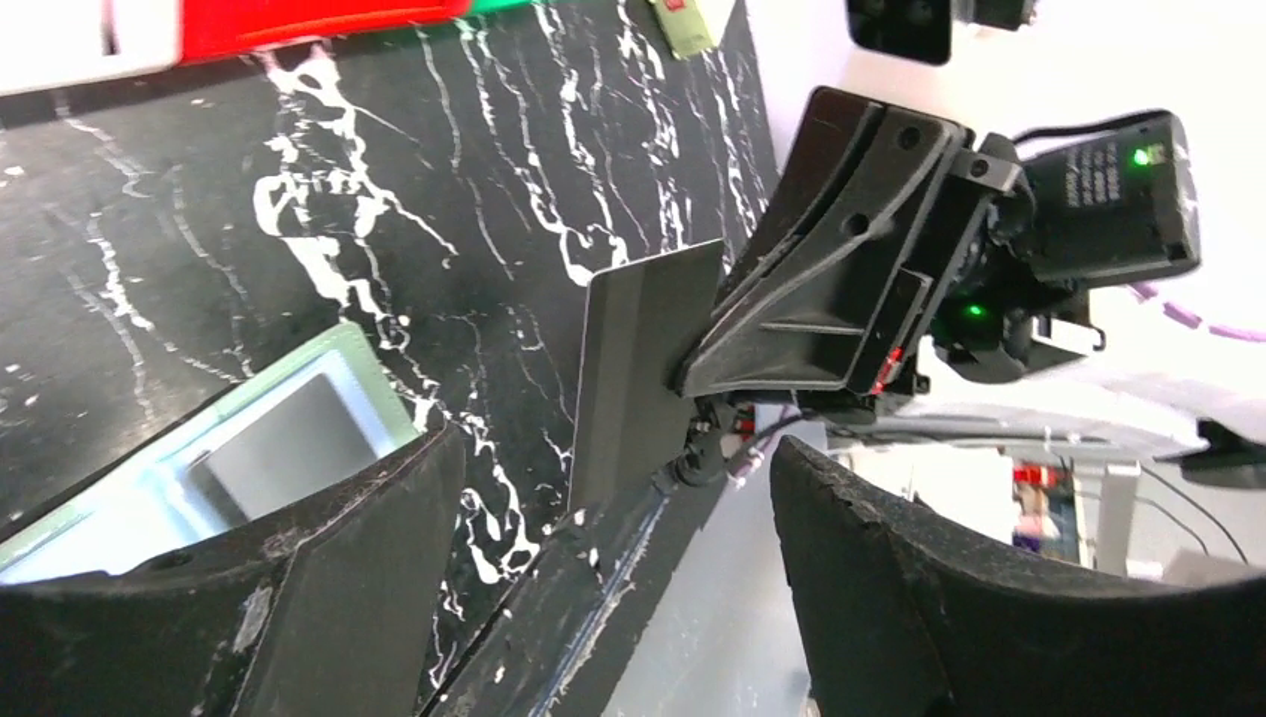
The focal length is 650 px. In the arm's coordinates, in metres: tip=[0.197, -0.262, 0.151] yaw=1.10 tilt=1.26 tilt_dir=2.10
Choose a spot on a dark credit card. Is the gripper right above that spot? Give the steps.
Dark credit card: pixel (642, 366)
Spot straight below the gripper: (285, 426)
Gap right in the picture ≈ 0.043 m
Gap up in the picture ≈ 0.020 m
Picture right, in the arm's axes = (cos(yaw), sin(yaw)) = (cos(1.10), sin(1.10)) = (0.454, 0.891)
Picture up, in the arm's axes = (-sin(yaw), cos(yaw)) = (-0.891, 0.454)
Move = gap right × picture right + gap up × picture up = 0.043 × (0.454, 0.891) + 0.020 × (-0.891, 0.454) = (0.002, 0.047) m
Goal = tip + move = (0.197, -0.262) + (0.002, 0.047) = (0.199, -0.215) m
Length of the move = √(0.002² + 0.047²) = 0.047 m
Lined up (within 0.02 m)? 0.047 ≥ 0.02, so no
